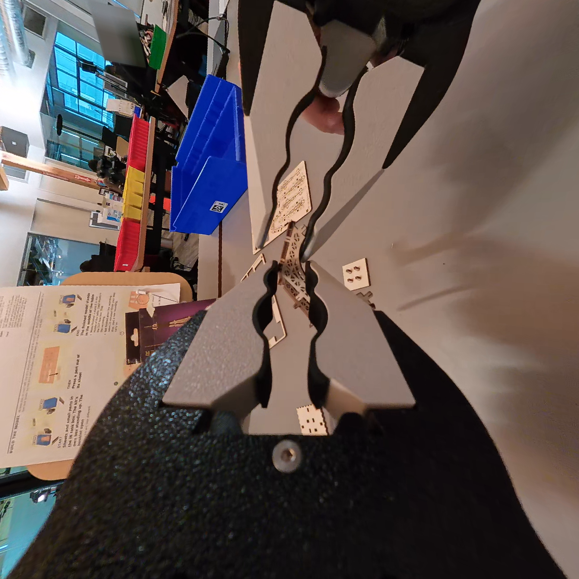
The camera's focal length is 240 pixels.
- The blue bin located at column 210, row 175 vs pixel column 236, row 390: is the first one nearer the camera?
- Nope
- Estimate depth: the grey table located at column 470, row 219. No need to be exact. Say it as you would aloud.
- One hundred ninety-seven millimetres
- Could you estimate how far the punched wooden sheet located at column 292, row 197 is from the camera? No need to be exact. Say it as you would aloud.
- Three hundred eighty-six millimetres
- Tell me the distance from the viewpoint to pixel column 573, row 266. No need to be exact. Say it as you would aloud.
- One hundred fifty-one millimetres
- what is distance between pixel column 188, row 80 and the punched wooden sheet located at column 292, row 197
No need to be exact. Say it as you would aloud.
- Three thousand four hundred millimetres
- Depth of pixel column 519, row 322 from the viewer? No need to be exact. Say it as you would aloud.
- One hundred sixty-seven millimetres
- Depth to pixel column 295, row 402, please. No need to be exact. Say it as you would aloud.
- Three hundred thirty-seven millimetres
